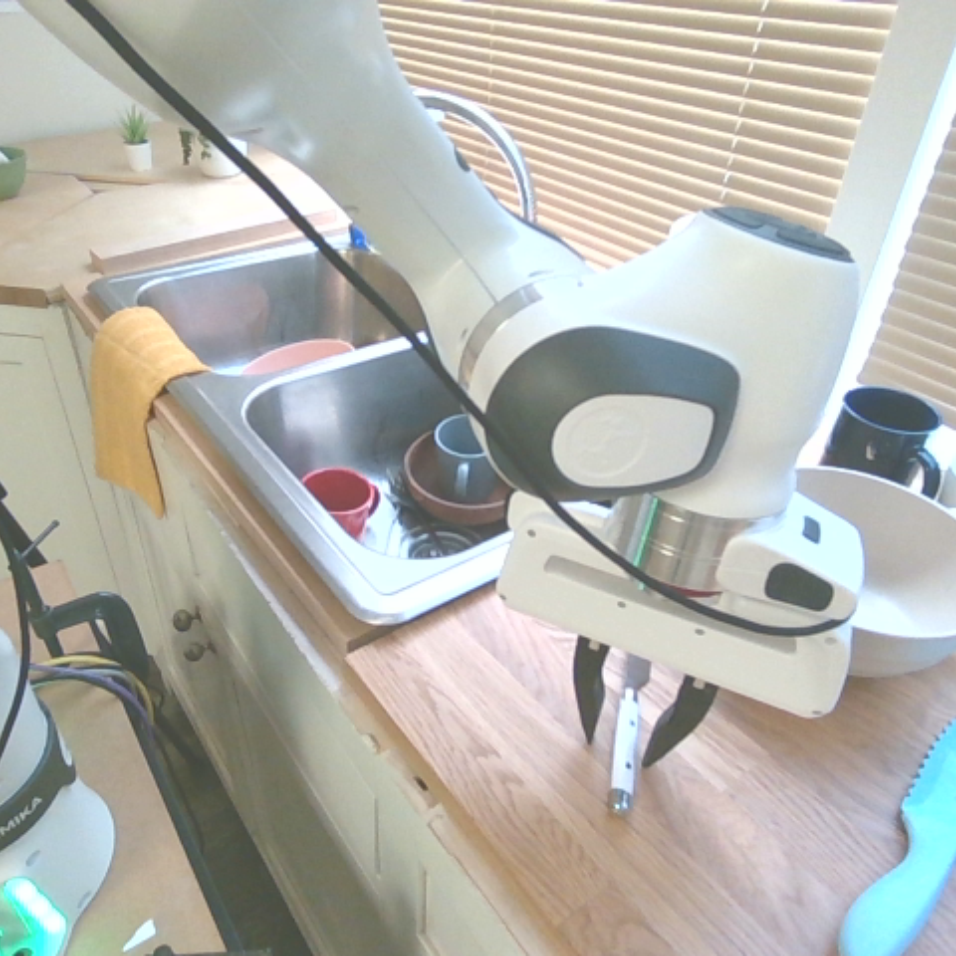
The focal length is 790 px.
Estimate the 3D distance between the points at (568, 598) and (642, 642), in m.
0.048
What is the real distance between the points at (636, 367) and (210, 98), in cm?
18.5
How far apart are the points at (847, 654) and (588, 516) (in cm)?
14.6
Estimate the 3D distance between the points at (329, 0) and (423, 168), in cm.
12.8
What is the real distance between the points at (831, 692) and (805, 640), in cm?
3.1
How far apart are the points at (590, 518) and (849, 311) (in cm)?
17.3
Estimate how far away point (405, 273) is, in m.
0.419
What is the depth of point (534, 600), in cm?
48.5
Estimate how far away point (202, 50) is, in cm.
24.1
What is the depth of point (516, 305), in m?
0.347
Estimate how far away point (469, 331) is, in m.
0.371
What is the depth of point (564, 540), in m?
0.454
